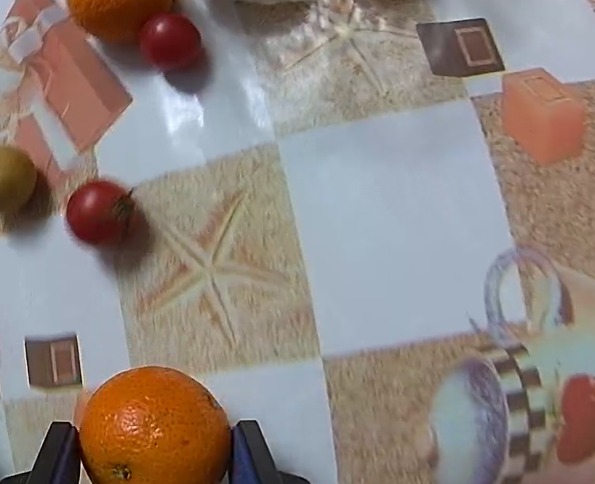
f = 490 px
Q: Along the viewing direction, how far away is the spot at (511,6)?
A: 14.1 cm.
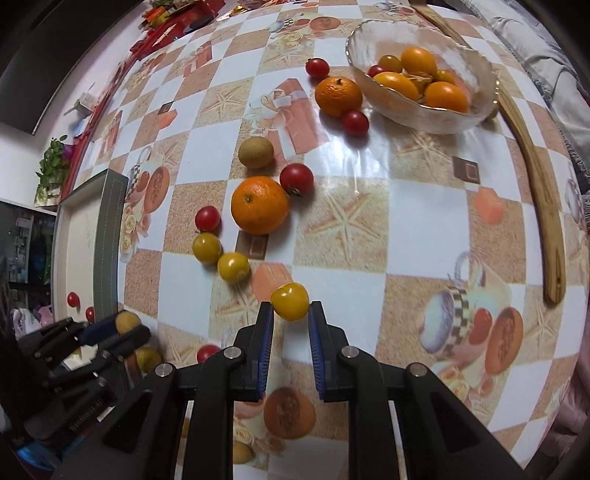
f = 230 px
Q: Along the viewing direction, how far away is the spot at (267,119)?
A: 17.7 cm.
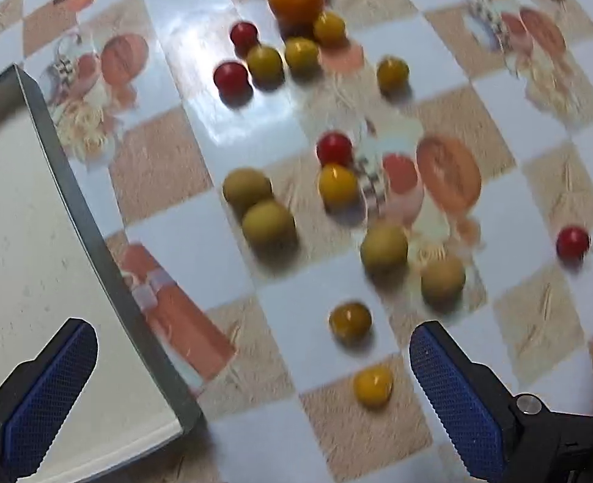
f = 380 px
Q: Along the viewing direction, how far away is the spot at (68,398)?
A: 8.2 cm.
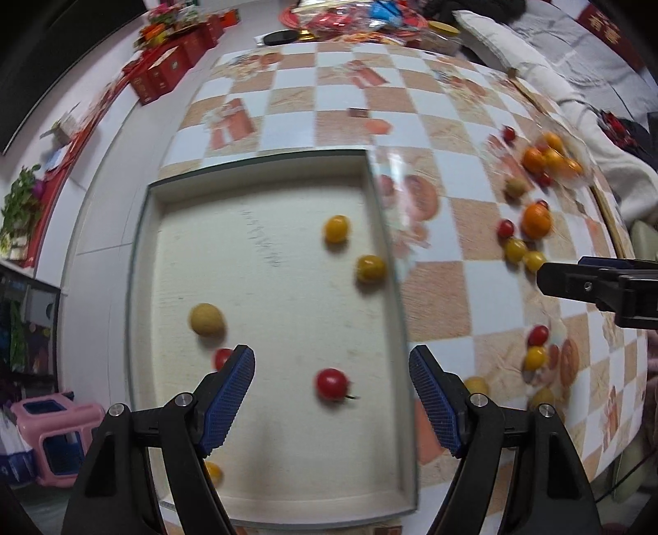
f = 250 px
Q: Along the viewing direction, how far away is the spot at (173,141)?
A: 24.3 cm.
